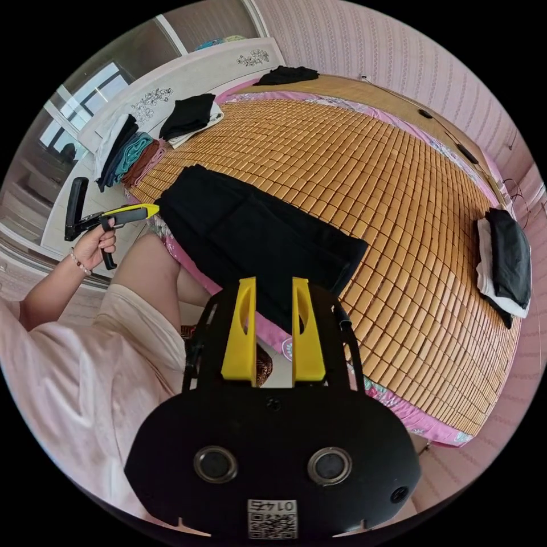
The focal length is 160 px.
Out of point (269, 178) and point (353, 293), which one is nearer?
point (353, 293)

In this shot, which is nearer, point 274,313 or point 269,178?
point 274,313

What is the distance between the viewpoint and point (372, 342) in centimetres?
20.2

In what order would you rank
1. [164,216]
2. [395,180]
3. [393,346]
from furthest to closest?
[164,216] > [395,180] > [393,346]

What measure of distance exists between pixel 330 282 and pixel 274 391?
0.606ft

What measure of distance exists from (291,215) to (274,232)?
0.148ft

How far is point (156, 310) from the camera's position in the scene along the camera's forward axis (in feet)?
0.839

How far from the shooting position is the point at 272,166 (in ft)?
1.037

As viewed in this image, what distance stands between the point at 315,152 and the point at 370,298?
1.163 ft

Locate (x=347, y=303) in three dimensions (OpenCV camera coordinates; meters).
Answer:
(0.108, 0.036, 0.223)

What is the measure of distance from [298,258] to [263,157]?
29.5cm

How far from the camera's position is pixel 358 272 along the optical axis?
230mm

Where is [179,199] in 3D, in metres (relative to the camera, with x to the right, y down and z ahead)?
(-0.225, -0.190, 0.310)

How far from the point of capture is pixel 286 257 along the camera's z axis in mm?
241

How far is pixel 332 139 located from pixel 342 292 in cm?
40.2

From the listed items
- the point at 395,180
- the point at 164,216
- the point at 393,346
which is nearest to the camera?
the point at 393,346

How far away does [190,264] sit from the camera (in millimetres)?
317

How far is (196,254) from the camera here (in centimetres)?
27.7

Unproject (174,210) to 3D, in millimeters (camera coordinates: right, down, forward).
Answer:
(-231, -159, 305)

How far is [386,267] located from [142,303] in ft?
1.435

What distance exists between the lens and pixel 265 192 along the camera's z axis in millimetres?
293

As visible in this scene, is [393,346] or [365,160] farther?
[365,160]

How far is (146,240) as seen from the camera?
0.331 m
